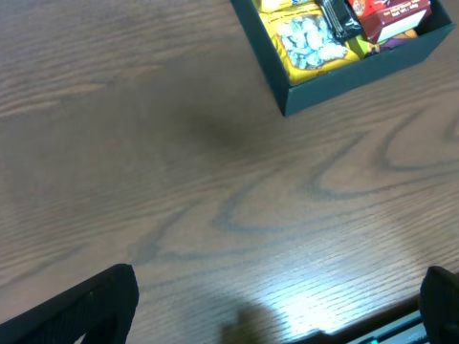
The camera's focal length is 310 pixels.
Which way should the camera pan to push the yellow packet at 313,53 further from the centre of the view, right or left?
A. right
B. left
-> B. left
Would you be wrong to say the yellow packet at 313,53 is in neither the centre nor the left of the picture?
A. no
B. yes
-> A. no
If I widen the canvas only on the side opposite where the small dark wrapper at 340,18 lies relative to the gripper, do I extend the left or right edge?
A. left
B. right
-> A. left
